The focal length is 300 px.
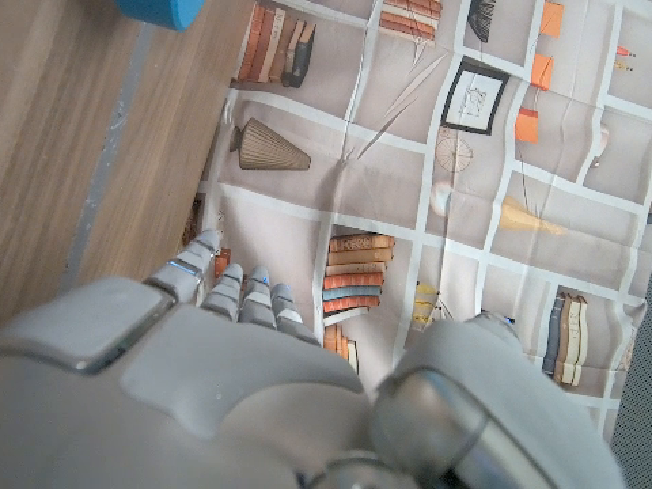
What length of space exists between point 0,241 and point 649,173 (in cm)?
95.7

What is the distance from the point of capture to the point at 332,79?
0.523 metres

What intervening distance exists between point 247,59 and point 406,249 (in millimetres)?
395

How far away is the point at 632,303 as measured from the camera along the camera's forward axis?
0.663 meters

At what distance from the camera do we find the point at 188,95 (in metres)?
0.325

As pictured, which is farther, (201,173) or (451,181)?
(451,181)

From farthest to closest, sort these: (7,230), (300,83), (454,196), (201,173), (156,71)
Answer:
(454,196) → (300,83) → (201,173) → (156,71) → (7,230)

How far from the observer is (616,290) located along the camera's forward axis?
656mm

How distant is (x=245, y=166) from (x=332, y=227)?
17.1 cm

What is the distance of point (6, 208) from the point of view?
132 millimetres

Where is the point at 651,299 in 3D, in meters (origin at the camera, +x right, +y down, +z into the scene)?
(0.623, 0.101, 0.665)

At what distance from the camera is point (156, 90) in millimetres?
250

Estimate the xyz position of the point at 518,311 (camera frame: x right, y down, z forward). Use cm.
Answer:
(35.3, 11.7, 60.8)

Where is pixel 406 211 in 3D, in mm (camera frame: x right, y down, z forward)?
(133, -51, 534)

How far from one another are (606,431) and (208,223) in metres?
0.828

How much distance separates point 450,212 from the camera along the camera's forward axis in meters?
0.548

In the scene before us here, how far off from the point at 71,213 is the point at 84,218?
0.015 meters

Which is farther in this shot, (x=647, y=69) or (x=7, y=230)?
(x=647, y=69)

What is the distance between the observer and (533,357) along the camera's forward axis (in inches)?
24.19

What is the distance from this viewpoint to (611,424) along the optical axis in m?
0.645

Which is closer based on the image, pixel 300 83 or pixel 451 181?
pixel 300 83

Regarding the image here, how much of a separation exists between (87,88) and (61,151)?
0.126ft

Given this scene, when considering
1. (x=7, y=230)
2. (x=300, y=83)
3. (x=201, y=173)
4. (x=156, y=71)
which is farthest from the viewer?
(x=300, y=83)
